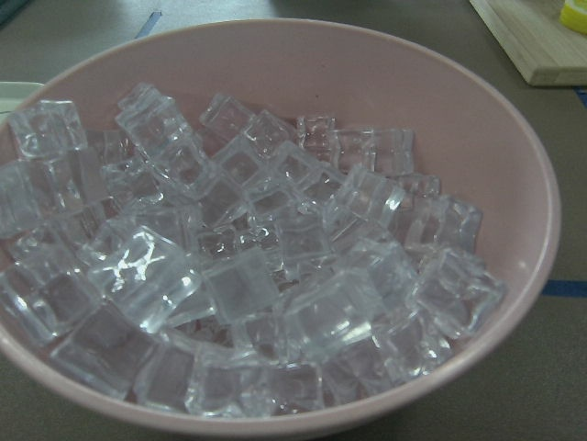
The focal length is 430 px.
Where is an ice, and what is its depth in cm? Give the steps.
Pixel: (106, 349)
Opposite edges: (75, 329), (134, 377)
Apparent size = sqrt((134 - 75)^2 + (377 - 329)^2) = 76 px
True size ≈ 2.1 cm
Distance from the camera = focal length * true size / apparent size = 430 * 2.1 / 76 = 11.9 cm
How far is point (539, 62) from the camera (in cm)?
35.7
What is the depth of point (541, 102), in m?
0.344
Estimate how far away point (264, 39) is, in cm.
22.1
